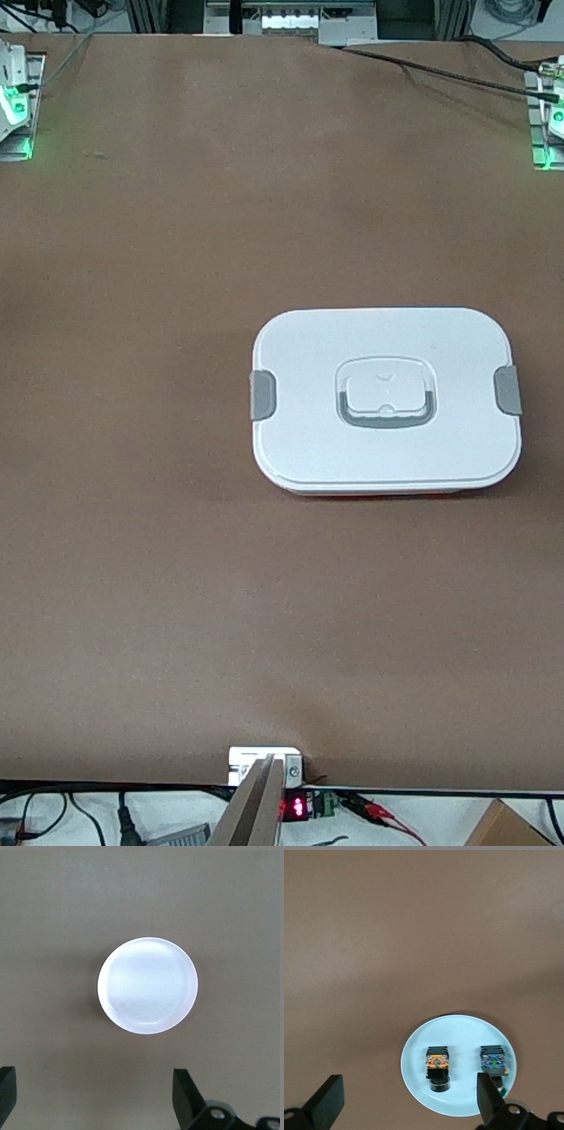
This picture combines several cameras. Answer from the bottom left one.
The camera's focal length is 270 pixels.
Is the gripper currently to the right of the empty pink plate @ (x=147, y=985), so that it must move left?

Nope.

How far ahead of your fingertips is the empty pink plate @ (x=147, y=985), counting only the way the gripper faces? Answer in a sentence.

I'd say 35.0 centimeters.

